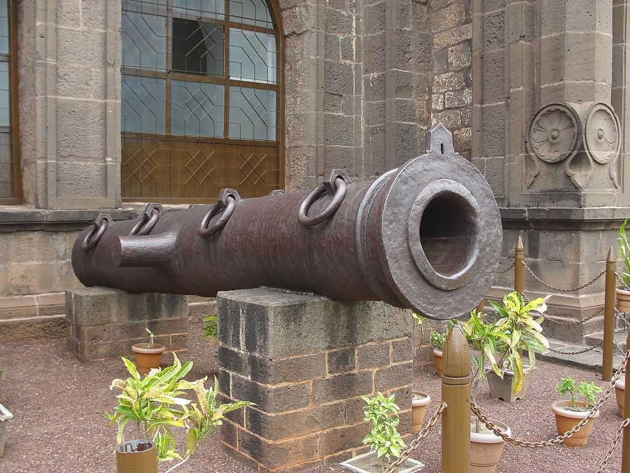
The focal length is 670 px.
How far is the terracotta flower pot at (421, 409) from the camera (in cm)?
393.4
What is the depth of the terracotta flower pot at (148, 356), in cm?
508.2
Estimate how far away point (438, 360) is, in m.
5.266
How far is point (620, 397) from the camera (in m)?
4.367
